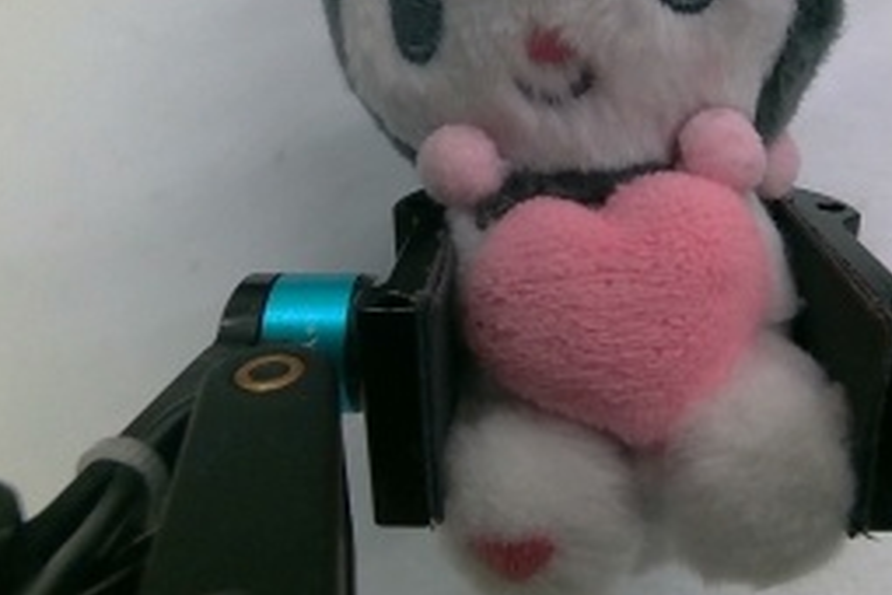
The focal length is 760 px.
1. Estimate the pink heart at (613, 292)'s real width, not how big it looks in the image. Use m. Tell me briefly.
It measures about 0.025 metres.
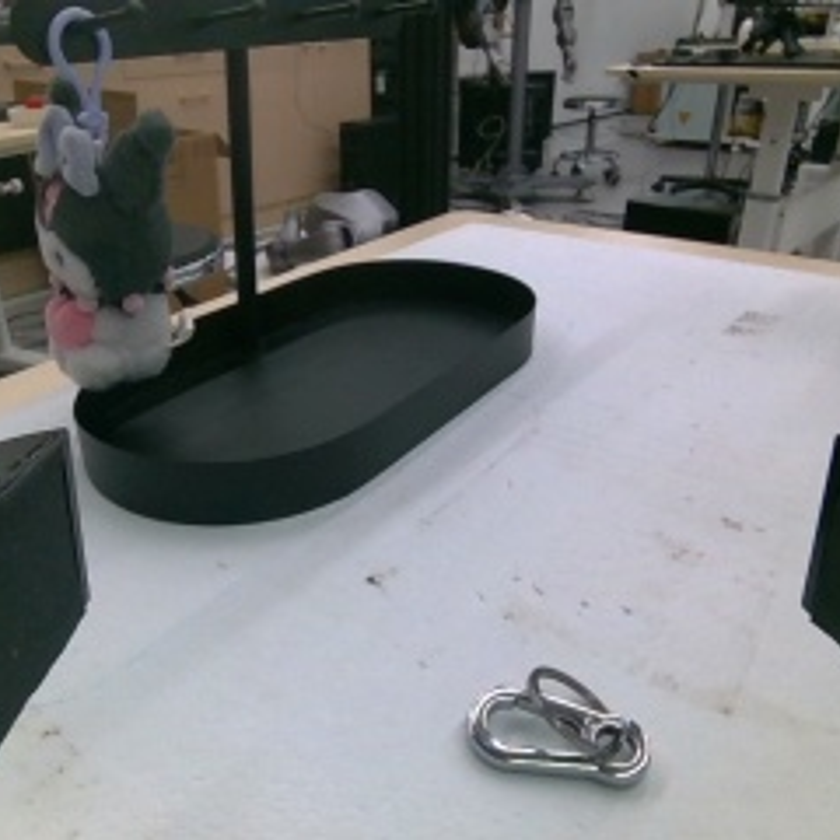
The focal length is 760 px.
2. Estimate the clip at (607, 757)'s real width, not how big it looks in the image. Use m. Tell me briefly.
It measures about 0.046 metres.
